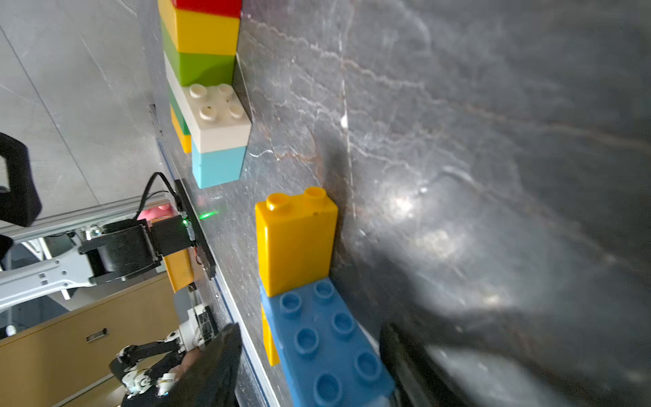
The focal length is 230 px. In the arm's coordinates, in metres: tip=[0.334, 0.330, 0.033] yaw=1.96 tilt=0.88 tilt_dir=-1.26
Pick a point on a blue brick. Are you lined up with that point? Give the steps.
Blue brick: pixel (338, 324)
Spot straight below the gripper: (314, 333)
Offset right in the image ≈ 0.006 m
Offset up in the image ≈ 0.003 m
Image right, in the arm's axes = (cos(yaw), sin(yaw)) = (cos(1.96), sin(1.96)) = (-0.379, 0.925)
Image up, in the arm's axes = (-sin(yaw), cos(yaw)) = (-0.925, -0.379)
Move = offset right × image right + offset up × image up = 0.006 × (-0.379, 0.925) + 0.003 × (-0.925, -0.379) = (-0.005, 0.004) m
Goal = tip + move = (0.334, 0.330) + (-0.005, 0.004) = (0.329, 0.334) m
Length of the move = √((-0.005)² + 0.004²) = 0.006 m
Lined up (within 0.02 m)? 0.006 < 0.02, so yes
